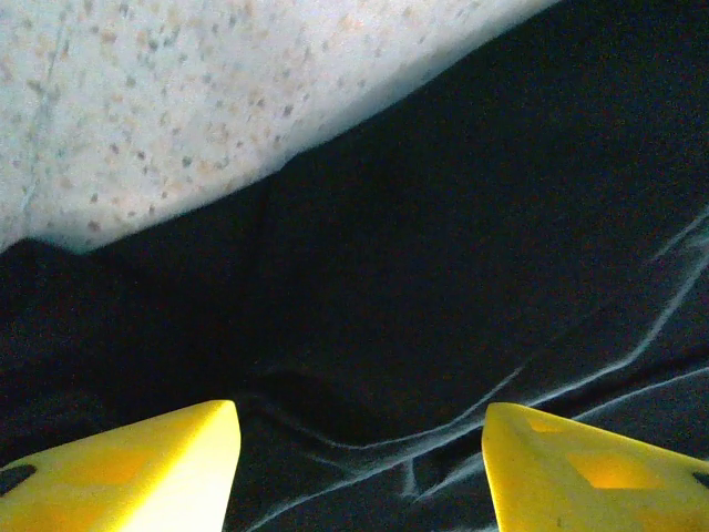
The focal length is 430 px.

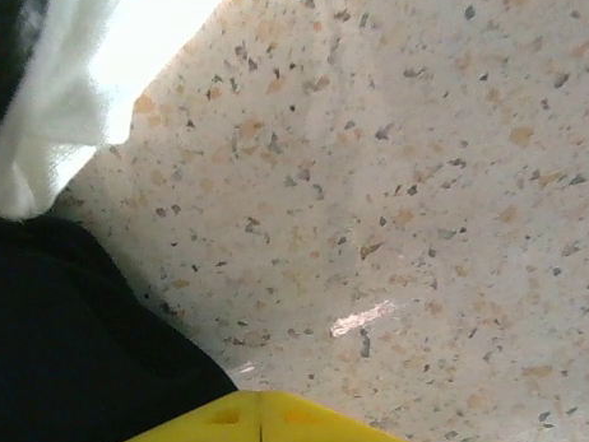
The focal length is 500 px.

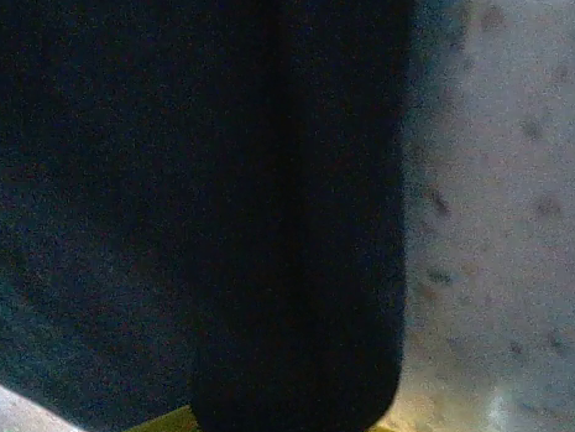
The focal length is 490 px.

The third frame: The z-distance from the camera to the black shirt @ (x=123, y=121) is 82 mm.
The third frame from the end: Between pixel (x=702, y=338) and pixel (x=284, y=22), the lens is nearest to pixel (x=284, y=22).
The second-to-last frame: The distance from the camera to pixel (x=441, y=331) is 121 mm.
